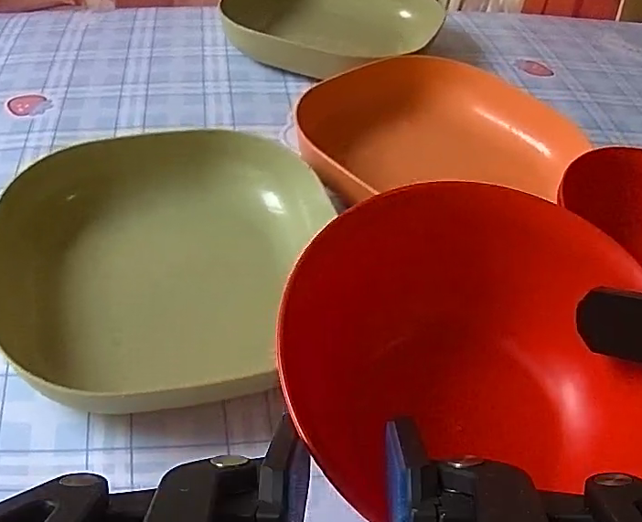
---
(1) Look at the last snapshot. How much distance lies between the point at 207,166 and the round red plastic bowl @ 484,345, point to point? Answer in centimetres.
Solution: 16.6
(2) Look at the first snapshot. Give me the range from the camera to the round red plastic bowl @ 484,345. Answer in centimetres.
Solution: 19.2
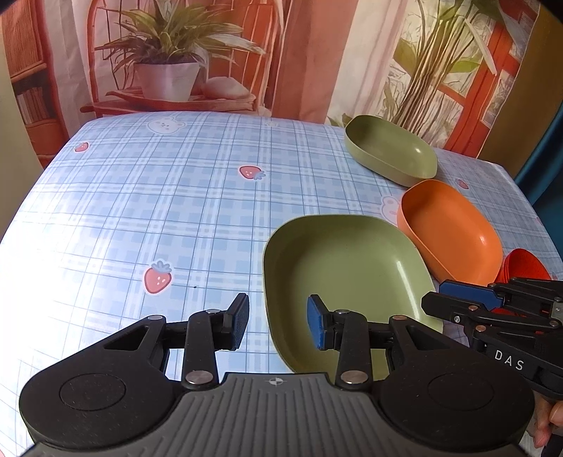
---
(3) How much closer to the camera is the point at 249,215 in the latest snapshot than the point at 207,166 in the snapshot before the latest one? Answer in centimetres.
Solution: 5.8
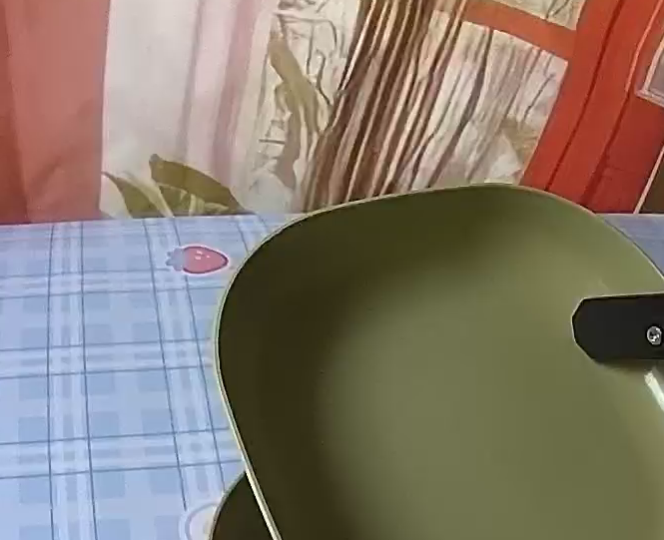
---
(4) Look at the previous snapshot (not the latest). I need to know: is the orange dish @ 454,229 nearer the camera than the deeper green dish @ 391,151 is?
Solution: yep
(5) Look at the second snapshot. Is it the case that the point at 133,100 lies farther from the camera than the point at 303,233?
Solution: yep
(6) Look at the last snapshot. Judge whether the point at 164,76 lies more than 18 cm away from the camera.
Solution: yep
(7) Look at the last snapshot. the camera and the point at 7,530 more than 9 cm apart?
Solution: yep
